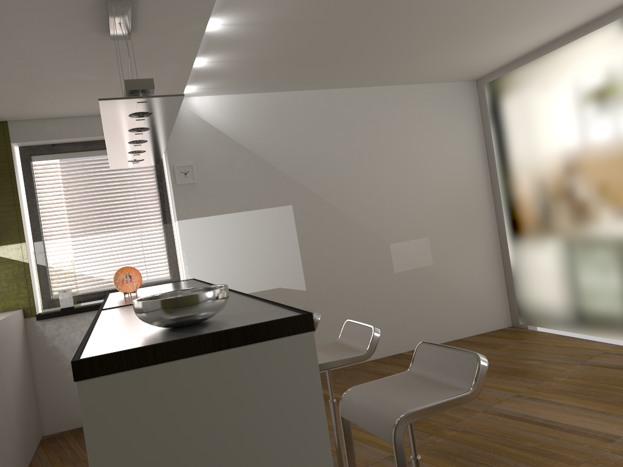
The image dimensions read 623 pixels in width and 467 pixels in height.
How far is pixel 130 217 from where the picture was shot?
502 cm

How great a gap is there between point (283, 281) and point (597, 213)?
2859mm

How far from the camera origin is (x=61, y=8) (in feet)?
8.91

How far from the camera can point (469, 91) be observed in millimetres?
5941

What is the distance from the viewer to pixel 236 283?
500 cm

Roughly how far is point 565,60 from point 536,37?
0.35 m

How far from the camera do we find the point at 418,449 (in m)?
3.20

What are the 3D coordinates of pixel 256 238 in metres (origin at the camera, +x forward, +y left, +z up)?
(5.09, 0.52, -0.04)

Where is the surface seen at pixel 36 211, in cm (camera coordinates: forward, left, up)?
(473, 241, 19)

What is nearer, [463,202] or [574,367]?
[574,367]

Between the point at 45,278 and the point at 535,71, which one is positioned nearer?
the point at 45,278

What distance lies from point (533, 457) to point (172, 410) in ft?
7.34

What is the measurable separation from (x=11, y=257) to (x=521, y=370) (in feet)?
14.2

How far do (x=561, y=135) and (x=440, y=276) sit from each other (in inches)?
71.4

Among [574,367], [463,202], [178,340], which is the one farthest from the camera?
[463,202]

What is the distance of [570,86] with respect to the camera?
187 inches

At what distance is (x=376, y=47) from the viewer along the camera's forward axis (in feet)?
14.2

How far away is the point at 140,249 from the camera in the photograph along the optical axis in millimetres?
5037

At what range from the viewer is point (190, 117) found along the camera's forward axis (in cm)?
494

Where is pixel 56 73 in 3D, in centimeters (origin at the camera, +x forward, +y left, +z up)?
(361, 171, 107)

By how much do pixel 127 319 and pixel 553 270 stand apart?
4.37m

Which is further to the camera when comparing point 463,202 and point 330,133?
point 463,202

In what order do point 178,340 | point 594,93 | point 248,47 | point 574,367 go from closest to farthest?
point 178,340 → point 248,47 → point 574,367 → point 594,93
